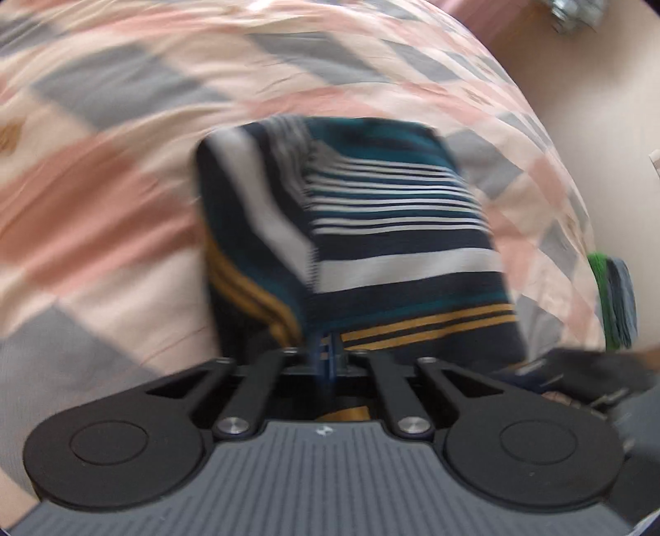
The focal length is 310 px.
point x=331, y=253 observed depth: 0.172 metres
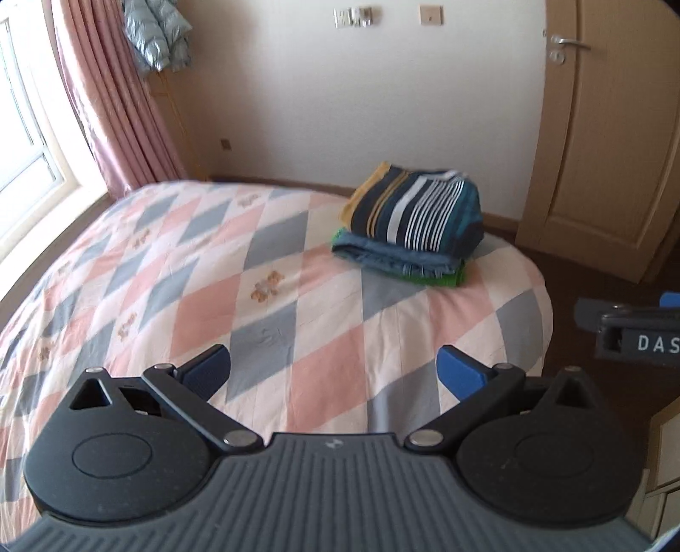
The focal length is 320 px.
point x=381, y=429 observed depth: 0.400 metres
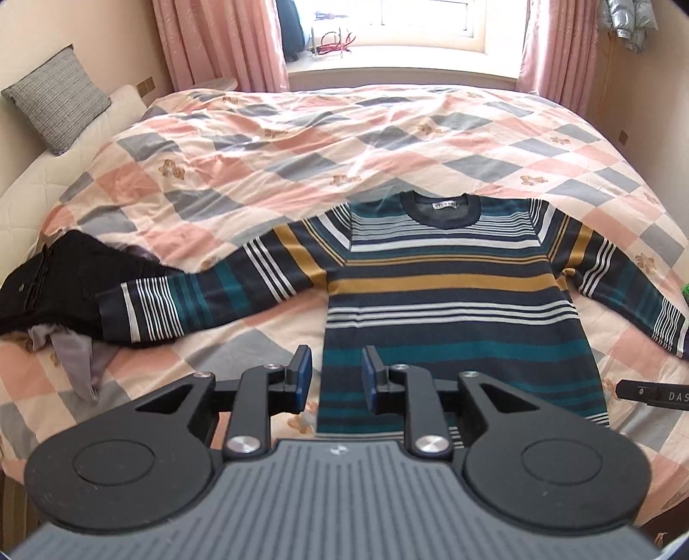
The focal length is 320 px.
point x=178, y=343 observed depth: 0.500 metres
